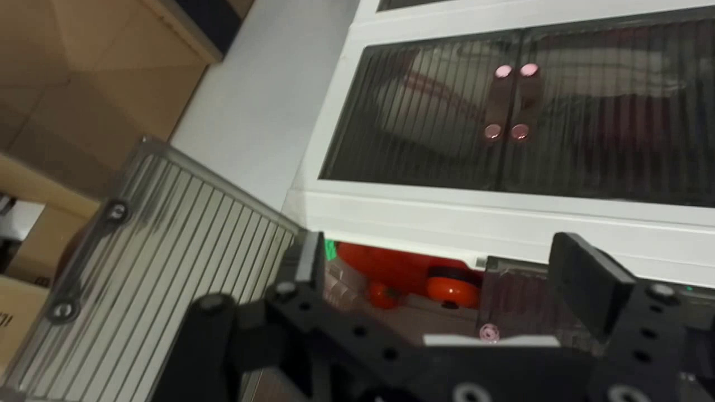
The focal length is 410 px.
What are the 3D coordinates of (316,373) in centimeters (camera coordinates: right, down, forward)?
(-1.0, 4.1, 9.9)

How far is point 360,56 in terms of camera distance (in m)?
0.51

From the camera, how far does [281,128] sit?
40.36 inches

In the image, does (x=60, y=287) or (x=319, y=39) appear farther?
(x=319, y=39)

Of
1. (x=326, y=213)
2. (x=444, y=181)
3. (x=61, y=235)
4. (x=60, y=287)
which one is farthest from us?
(x=61, y=235)

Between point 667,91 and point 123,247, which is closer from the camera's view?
point 123,247

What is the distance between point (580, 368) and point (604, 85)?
14.22 inches

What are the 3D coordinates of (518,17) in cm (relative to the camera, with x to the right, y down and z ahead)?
(17.1, -19.8, 43.8)

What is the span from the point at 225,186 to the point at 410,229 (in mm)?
176

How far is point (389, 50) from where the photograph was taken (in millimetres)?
493

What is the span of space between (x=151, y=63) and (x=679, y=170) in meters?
1.25

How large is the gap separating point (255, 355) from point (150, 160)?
266 mm

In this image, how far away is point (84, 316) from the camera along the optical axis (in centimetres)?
29.2

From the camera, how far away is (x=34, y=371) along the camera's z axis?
269 millimetres

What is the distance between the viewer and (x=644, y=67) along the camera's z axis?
1.199 feet

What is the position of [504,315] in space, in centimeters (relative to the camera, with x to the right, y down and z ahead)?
(11.6, 9.0, 32.5)

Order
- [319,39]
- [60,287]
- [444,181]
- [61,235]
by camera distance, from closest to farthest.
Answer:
[60,287] → [444,181] → [61,235] → [319,39]

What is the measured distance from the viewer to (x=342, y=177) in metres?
0.44

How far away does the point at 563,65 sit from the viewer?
15.61 inches

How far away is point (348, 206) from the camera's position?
0.42 meters

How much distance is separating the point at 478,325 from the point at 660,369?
0.849ft

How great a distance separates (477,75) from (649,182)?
0.19 metres

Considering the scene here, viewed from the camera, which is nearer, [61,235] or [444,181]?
[444,181]
